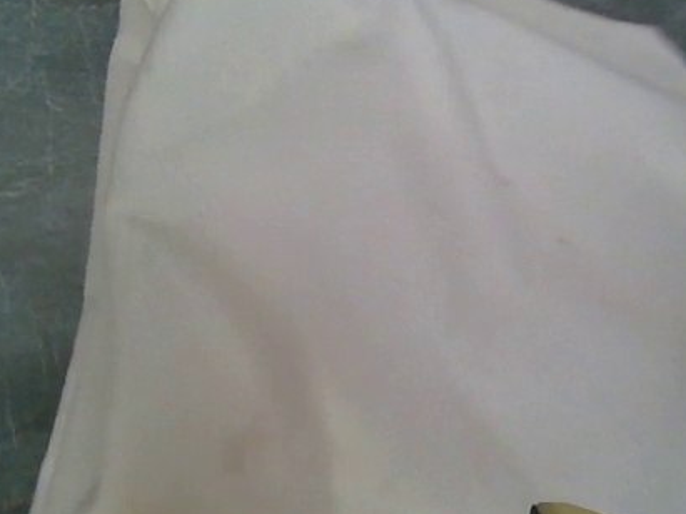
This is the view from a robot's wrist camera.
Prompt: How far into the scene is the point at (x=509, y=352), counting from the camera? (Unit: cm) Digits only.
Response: 18

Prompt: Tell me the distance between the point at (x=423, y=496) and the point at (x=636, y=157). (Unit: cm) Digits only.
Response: 12

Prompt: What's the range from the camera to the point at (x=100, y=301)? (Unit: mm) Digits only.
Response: 152

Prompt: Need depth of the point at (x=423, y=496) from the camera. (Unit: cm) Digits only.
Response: 17

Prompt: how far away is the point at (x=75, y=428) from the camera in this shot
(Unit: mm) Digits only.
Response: 149

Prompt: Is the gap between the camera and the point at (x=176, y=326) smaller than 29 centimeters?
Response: Yes

